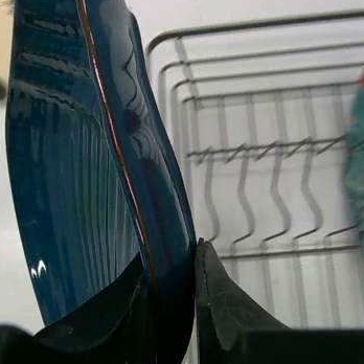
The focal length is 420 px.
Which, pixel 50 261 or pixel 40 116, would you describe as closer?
pixel 40 116

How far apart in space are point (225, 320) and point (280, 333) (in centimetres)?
4.8

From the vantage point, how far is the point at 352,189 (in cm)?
40.3

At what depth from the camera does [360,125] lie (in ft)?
1.276

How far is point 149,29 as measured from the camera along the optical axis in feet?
1.622

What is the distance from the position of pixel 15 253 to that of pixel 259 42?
0.359 meters

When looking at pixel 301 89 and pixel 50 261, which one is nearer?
pixel 50 261

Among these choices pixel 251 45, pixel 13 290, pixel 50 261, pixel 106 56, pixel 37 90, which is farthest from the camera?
pixel 251 45

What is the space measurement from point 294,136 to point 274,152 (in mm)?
27

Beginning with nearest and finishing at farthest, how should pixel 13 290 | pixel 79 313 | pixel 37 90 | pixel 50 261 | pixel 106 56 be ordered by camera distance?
1. pixel 79 313
2. pixel 106 56
3. pixel 37 90
4. pixel 50 261
5. pixel 13 290

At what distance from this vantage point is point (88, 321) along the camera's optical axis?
0.080 metres

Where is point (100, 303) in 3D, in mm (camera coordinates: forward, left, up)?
(91, 18, -27)

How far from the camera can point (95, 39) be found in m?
0.108

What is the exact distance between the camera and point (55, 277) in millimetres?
208

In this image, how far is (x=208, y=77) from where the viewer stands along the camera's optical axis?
1.535 ft

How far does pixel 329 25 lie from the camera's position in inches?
18.36

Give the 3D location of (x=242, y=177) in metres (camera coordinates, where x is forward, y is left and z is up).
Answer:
(0.437, -0.064, 0.005)

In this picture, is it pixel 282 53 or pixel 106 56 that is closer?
pixel 106 56

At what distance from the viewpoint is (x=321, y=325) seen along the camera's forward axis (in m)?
0.387

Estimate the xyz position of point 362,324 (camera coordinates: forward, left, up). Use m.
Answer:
(0.383, -0.172, -0.136)

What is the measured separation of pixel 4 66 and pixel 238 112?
0.286m

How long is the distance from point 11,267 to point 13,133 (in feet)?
0.961

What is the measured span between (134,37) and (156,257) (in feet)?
0.209
